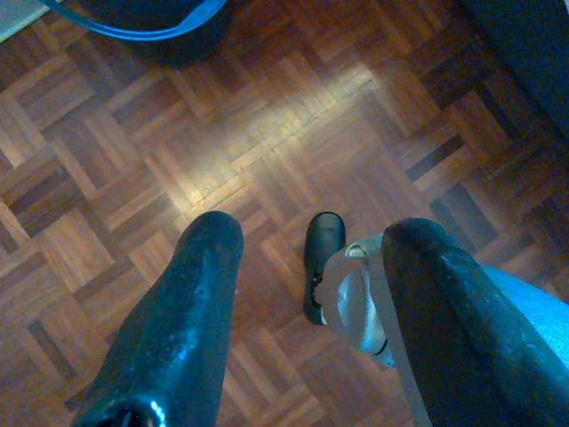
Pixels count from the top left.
In this image, the depth of the spot at pixel (19, 388) is roughly 63.9 centimetres.
From the viewpoint of this photo, the spot at pixel (149, 167) is 65.4 centimetres away.
From the look of it, the spot at pixel (394, 155) is 65.4 centimetres from the camera.
The camera is separated from the spot at pixel (329, 413) by 64.5 centimetres.
The image puts the spot at pixel (69, 374) at a depth of 63.9 centimetres.
The spot at pixel (22, 234) lies at roughly 64.9 centimetres from the camera.
